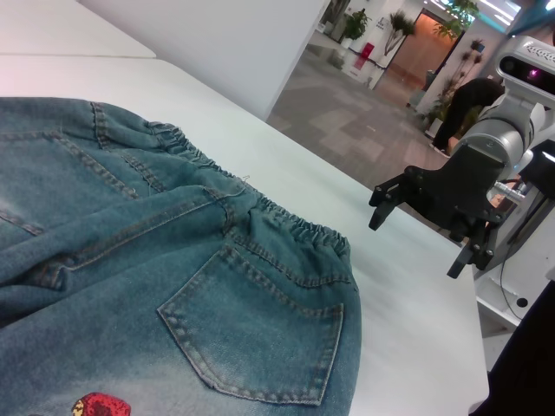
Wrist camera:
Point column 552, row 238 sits 201.2 cm from the camera.
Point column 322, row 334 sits 36.9 cm from the camera.
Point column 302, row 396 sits 31.2 cm from the camera.
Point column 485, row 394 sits 44.1 cm from the camera.
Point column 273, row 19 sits 82.4 cm from the camera.
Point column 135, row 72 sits 71.9 cm from the camera.
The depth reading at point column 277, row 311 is 37.2 cm.
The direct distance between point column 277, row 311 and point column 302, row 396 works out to 7.2 cm.
